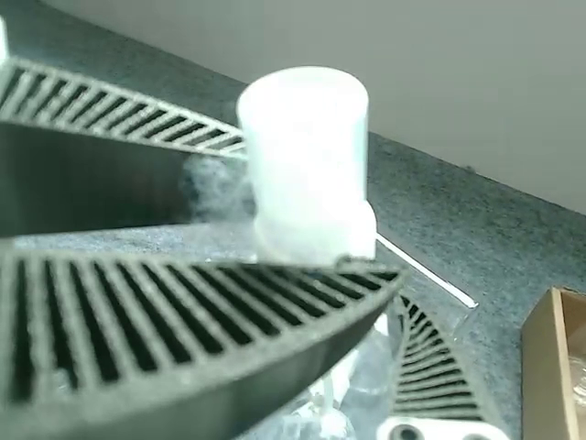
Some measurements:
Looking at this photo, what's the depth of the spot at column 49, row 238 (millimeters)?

The estimated depth of the spot at column 49, row 238 from the camera is 266 millimeters.

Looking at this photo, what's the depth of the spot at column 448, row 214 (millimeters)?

The estimated depth of the spot at column 448, row 214 from the camera is 371 millimeters.

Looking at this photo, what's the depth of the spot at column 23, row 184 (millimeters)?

The estimated depth of the spot at column 23, row 184 from the camera is 64 millimeters.

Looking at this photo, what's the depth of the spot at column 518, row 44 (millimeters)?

The estimated depth of the spot at column 518, row 44 from the camera is 366 millimeters.

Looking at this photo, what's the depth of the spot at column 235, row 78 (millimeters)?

The estimated depth of the spot at column 235, row 78 from the camera is 514 millimeters.

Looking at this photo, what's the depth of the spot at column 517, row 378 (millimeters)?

The estimated depth of the spot at column 517, row 378 from the camera is 249 millimeters.

